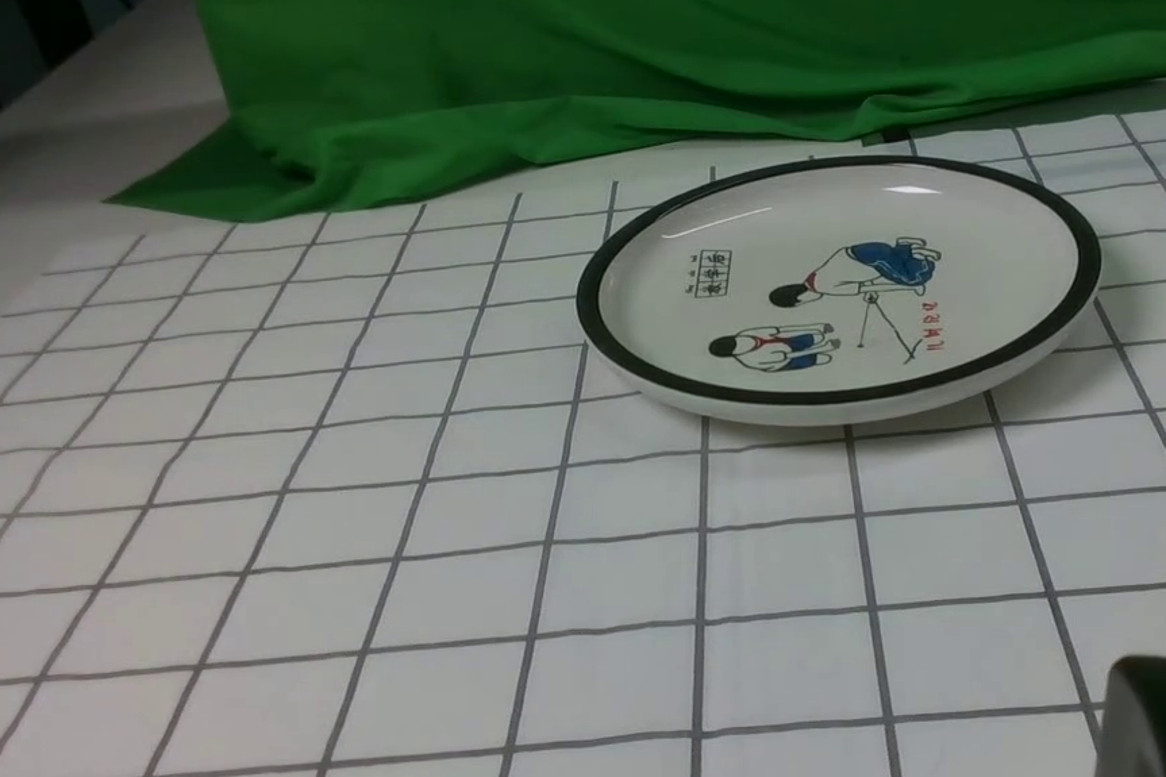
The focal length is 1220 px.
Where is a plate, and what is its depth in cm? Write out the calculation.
Pixel: (838, 291)
Edge pixels: (580, 318), (1100, 264)
Span in pixels = sqrt((1100 - 580)^2 + (318 - 264)^2) = 523 px
True span: about 18.2 cm
Depth = focal length * true span / span in pixels = 1220 * 18.2 / 523 = 42.5 cm
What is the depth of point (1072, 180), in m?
0.525
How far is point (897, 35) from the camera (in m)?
0.598
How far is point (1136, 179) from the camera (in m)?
0.520
